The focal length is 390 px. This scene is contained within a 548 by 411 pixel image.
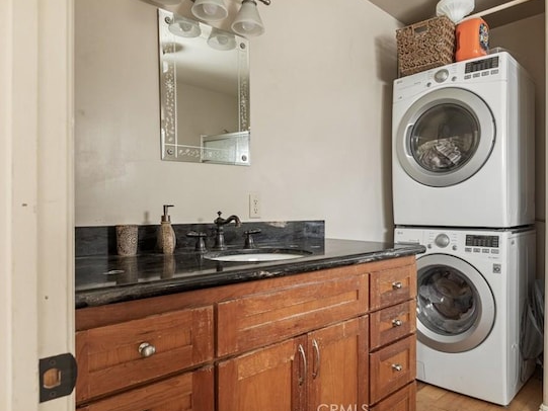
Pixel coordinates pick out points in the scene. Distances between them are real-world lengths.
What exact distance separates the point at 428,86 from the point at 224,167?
1.38m

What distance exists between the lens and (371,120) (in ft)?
8.43

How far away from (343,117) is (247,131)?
78cm

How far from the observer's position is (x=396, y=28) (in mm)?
2782

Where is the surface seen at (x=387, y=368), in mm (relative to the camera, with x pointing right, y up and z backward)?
(433, -624, -1454)

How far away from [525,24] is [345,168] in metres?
1.77

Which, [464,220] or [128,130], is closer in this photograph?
[128,130]

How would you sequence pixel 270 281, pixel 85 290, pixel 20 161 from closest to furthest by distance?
pixel 20 161 < pixel 85 290 < pixel 270 281

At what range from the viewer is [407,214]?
2.40m

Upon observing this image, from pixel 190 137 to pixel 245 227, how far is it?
1.58 ft

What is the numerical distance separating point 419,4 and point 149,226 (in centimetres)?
230

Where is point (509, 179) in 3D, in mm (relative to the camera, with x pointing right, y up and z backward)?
(1276, 140, -2034)

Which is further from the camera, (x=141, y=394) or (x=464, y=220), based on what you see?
(x=464, y=220)

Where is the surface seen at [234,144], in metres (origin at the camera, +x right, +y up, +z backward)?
(-0.18, 0.29, -1.82)

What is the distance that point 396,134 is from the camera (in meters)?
2.44

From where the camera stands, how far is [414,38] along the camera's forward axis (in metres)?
2.31

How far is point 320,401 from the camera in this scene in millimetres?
1211

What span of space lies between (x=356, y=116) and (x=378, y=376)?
5.24 feet

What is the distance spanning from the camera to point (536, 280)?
8.00ft

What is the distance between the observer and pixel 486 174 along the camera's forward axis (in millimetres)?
2047

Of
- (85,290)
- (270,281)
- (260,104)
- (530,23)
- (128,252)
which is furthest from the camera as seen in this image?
(530,23)

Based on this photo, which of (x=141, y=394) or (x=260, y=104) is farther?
(x=260, y=104)

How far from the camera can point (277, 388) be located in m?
1.09
